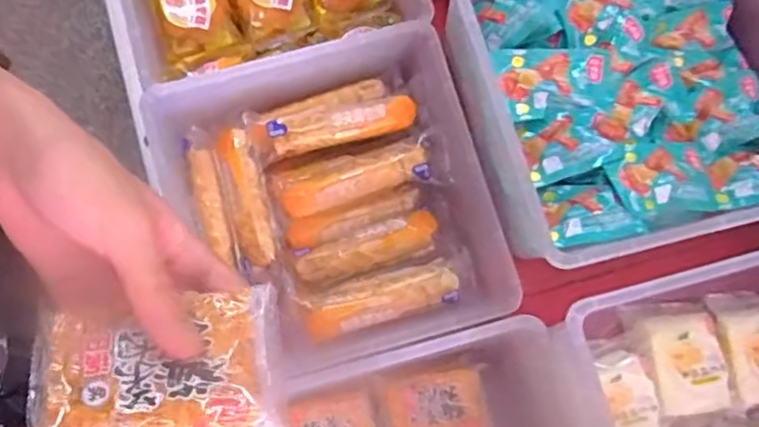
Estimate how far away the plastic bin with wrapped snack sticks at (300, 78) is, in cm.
66.5
